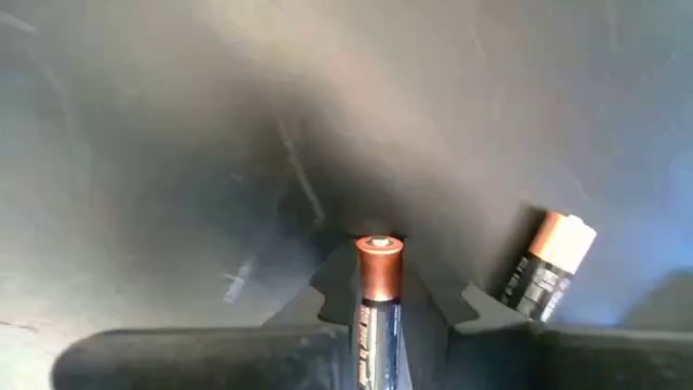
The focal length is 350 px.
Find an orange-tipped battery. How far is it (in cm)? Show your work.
Location: (379, 248)
Edges: (380, 236), (380, 300)
Size in pixels = 300 - 236 = 64 px
Physical size ≈ 1.7 cm
Distance from the camera = focal length × physical size / size in pixels = 350 × 1.7 / 64 = 9.3 cm
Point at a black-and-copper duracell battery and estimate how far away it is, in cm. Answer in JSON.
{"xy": [537, 285], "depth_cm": 10.3}
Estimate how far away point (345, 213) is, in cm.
10.0
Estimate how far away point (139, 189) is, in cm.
9.0
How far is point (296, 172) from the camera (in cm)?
9.4
